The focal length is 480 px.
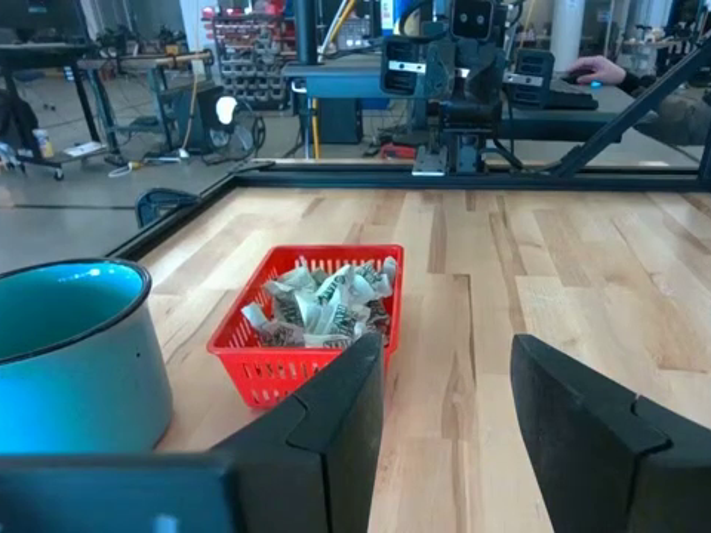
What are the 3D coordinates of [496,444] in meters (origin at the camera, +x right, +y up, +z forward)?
(0.072, -0.090, 0.235)

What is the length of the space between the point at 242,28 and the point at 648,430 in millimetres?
3846

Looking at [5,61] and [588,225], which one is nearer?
[588,225]

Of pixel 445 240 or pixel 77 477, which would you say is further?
pixel 445 240

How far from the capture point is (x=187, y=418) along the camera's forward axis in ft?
1.043

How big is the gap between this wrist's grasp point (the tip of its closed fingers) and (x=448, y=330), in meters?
0.232

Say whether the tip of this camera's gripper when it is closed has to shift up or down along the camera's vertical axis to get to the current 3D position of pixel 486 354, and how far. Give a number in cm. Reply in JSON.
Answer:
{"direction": "down", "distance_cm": 3.6}

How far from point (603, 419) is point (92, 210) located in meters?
2.903

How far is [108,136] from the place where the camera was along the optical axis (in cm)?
348.1

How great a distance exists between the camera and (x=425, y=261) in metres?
0.450

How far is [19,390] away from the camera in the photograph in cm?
24.5

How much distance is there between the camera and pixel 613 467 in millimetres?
61

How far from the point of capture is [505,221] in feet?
1.704

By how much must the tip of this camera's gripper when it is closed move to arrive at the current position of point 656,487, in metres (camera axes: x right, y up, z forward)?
(0.013, -0.006, -0.056)

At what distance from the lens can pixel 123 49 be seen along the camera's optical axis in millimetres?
3585

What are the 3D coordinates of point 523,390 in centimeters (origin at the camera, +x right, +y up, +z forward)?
(3.4, -2.5, 9.4)

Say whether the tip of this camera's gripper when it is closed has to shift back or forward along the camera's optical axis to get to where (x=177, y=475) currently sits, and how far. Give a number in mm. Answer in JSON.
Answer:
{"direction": "back", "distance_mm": 72}

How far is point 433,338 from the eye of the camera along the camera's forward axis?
32.5 cm

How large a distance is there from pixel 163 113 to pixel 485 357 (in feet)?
11.627

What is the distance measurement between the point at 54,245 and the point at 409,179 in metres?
2.152

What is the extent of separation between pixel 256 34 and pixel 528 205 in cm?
337.2

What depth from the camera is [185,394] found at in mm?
335

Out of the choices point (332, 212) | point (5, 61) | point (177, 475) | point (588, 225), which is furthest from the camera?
point (5, 61)

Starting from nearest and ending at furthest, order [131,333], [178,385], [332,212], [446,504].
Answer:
[446,504], [131,333], [178,385], [332,212]

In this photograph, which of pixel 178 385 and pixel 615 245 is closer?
pixel 178 385

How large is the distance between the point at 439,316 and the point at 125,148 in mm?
3666

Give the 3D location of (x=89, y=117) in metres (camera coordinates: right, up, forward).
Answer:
(-1.826, 1.031, 3.518)
